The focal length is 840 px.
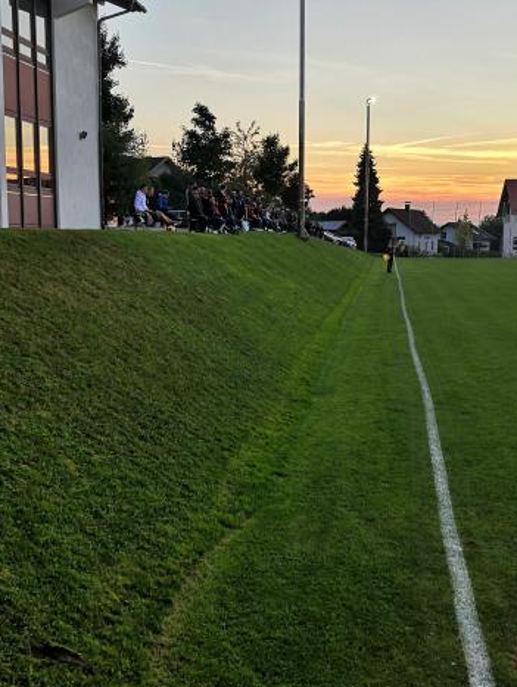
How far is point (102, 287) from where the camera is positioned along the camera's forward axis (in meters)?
13.4

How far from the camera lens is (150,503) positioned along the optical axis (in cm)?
771

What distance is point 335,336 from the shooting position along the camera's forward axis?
2124 centimetres

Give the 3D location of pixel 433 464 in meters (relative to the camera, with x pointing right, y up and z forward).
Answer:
(2.06, -1.42, 9.85)

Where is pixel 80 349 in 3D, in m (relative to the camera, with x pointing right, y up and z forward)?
(-2.19, -0.08, 10.41)

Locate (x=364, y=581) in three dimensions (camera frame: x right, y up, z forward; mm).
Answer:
(835, -1880, 6588)

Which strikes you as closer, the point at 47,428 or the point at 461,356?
the point at 47,428

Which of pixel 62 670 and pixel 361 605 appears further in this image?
pixel 361 605

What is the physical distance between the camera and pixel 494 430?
37.6 feet

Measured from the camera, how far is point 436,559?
7046 millimetres

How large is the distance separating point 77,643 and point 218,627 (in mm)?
1010

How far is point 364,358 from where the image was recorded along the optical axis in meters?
17.8

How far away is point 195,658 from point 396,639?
137 cm

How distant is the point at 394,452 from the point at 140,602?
501 centimetres

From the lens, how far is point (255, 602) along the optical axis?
246 inches

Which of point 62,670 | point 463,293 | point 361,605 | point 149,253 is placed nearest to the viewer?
point 62,670

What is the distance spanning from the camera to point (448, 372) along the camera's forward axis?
52.7 ft

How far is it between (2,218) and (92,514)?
16.7 m

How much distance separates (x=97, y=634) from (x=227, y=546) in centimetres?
196

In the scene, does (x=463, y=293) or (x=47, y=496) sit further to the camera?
(x=463, y=293)

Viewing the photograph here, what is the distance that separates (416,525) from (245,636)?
2.64m

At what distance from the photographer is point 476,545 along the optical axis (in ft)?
24.2

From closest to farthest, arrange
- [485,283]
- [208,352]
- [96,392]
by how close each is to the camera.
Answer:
1. [96,392]
2. [208,352]
3. [485,283]
